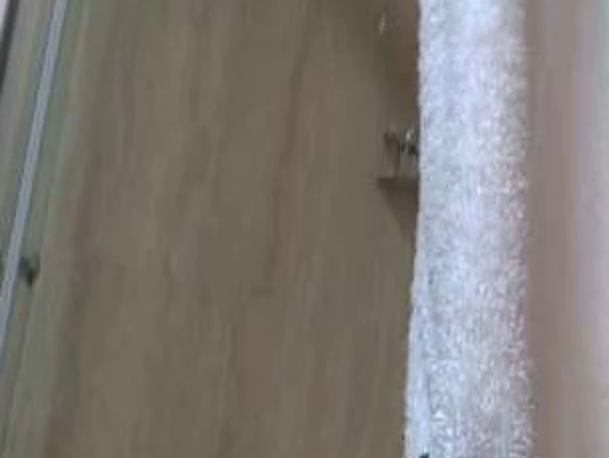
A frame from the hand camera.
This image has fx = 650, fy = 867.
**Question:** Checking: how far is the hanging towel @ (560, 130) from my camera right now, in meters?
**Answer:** Close to 0.205 meters.

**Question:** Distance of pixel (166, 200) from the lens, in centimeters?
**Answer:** About 113.1 centimeters from the camera.

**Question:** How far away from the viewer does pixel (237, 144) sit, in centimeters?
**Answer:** I'd say 117.7 centimeters.

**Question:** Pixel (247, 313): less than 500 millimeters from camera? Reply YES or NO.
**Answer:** NO.

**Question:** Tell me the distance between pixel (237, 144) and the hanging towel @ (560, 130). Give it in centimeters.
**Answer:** Roughly 99.5 centimeters in a straight line.

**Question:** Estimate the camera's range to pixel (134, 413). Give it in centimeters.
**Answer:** It's roughly 107.6 centimeters from the lens.

